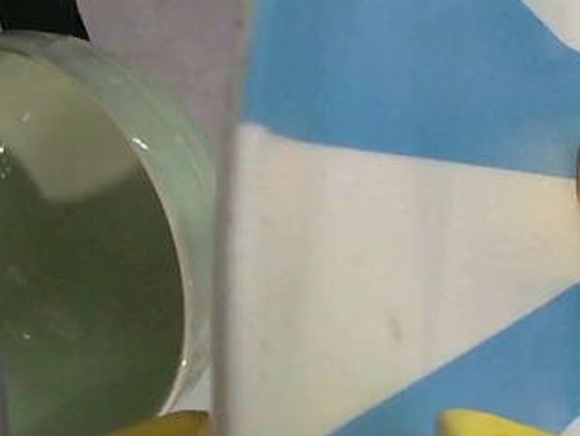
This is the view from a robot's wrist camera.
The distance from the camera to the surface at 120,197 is 30 centimetres.
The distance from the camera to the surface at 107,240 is 31 centimetres.
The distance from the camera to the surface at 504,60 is 13 centimetres.
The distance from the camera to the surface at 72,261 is 32 centimetres.
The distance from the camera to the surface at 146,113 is 23 centimetres.
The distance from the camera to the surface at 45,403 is 29 centimetres.
